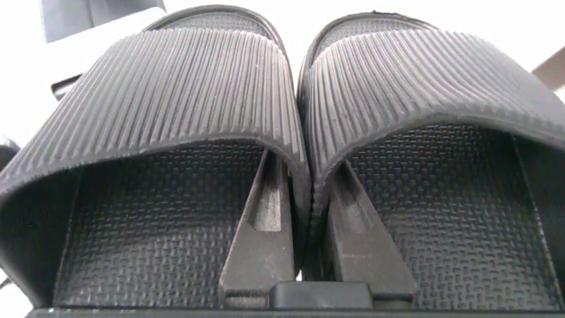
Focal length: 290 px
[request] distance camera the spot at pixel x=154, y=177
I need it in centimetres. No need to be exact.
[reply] 11 centimetres, roughly.
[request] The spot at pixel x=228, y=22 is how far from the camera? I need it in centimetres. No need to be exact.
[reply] Depth: 14 centimetres.
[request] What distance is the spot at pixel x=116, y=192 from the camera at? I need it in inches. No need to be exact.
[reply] About 4 inches from the camera.
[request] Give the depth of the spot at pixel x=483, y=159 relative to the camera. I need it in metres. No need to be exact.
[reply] Roughly 0.12 metres from the viewpoint.
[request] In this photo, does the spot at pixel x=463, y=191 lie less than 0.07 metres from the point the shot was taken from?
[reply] No.
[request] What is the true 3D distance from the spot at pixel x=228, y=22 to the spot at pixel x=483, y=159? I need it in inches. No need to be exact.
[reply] ~5 inches
